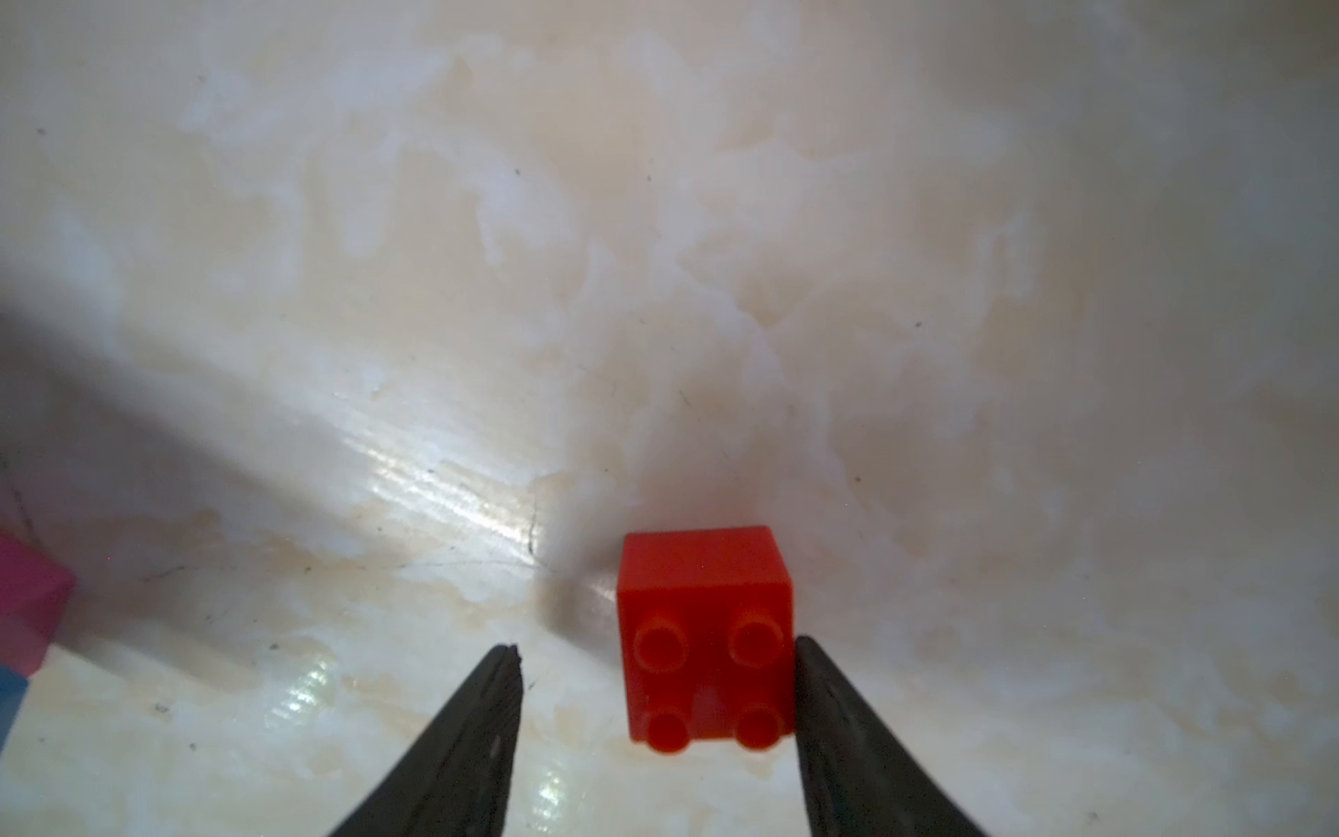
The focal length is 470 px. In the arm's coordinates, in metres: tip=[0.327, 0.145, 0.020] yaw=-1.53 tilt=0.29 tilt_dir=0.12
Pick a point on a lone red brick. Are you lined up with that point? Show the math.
Lone red brick: at (707, 637)
Going straight down, the gripper lands at: (657, 673)
Gap right in the picture ≈ 0.009 m
Gap up in the picture ≈ 0.014 m
Picture right, in the arm's axes = (cos(yaw), sin(yaw)) = (cos(-1.53), sin(-1.53)) = (0.041, -0.999)
Picture up, in the arm's axes = (-sin(yaw), cos(yaw)) = (0.999, 0.041)
Move = gap right × picture right + gap up × picture up = 0.009 × (0.041, -0.999) + 0.014 × (0.999, 0.041) = (0.014, -0.008) m
Target = tip + move = (0.327, 0.145) + (0.014, -0.008) = (0.341, 0.137) m
Distance to move = √(0.014² + (-0.008)²) = 0.016 m
Lined up (within 0.02 m)? 0.016 < 0.02, so yes
